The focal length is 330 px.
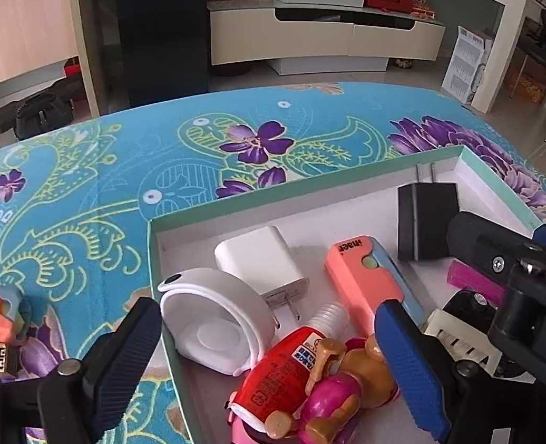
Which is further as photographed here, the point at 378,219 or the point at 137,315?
the point at 378,219

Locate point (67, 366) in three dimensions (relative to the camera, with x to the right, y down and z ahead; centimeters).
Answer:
(-5.4, 3.9, 6.7)

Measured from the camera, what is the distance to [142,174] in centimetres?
25.3

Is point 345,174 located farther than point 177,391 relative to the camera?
Yes

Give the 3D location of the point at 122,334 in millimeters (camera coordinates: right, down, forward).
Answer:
(-43, 33, 83)

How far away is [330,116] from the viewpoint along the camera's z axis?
32.7 cm

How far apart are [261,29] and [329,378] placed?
4.204 feet

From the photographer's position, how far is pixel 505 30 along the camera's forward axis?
1080 millimetres

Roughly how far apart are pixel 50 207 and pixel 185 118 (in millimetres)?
159

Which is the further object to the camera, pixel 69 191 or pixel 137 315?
pixel 69 191

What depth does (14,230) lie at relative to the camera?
0.669 ft

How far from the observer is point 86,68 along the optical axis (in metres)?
0.710

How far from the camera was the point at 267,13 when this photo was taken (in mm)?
1063

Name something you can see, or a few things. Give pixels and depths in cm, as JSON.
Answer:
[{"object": "tray", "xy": [365, 171], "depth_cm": 24.3}, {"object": "red bottle", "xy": [283, 372], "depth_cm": 13.0}, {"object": "salmon case", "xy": [362, 271], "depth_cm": 18.5}, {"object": "white charger", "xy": [265, 263], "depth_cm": 17.9}, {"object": "floral cloth", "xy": [75, 200], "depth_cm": 22.9}, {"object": "black charger", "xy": [426, 229], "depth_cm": 18.1}]

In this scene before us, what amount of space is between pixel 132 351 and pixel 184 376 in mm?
77

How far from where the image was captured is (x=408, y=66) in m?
1.628

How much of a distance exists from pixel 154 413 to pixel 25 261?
0.491ft

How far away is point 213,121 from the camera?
0.306m
